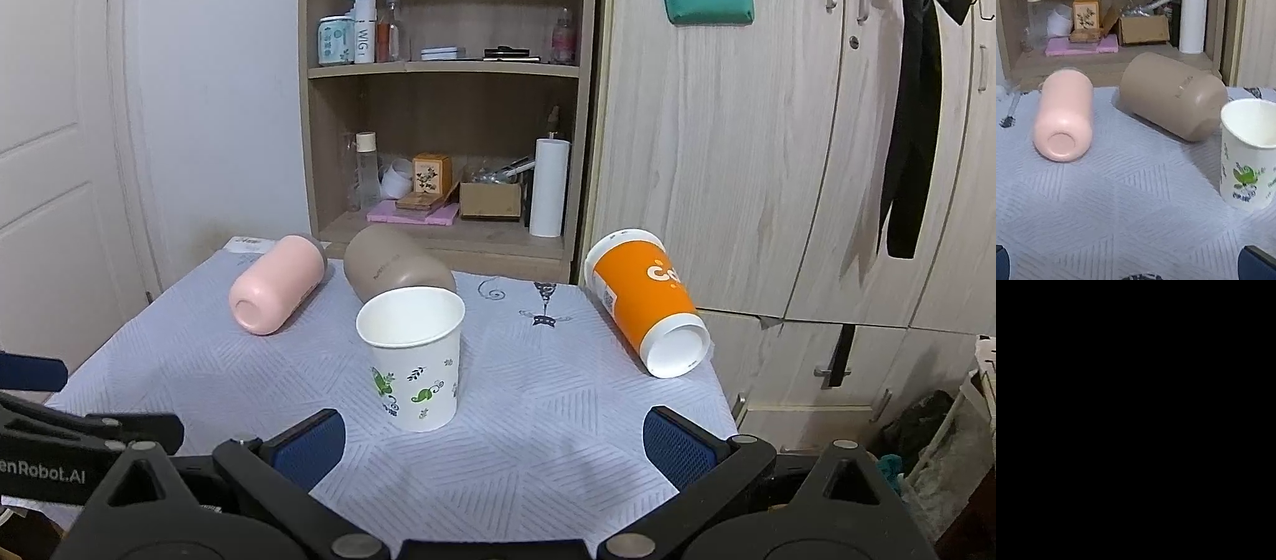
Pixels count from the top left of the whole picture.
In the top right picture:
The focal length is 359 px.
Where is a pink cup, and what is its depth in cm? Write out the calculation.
Position in the image: (1064, 114)
Edge pixels: (1036, 113), (1093, 118)
Apparent span = √((1093 − 1036)² + (118 − 113)²) = 57 px
Real span ≈ 5.7 cm
Distance from the camera = focal length × real span ÷ apparent span = 359 × 5.7 ÷ 57 = 35.9 cm
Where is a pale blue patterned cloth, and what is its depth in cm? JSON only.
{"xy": [1096, 214], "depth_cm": 30.9}
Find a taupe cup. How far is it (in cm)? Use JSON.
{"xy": [1171, 102], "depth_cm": 36.1}
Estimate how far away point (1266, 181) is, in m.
0.281
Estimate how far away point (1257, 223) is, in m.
0.295
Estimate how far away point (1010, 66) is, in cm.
77.5
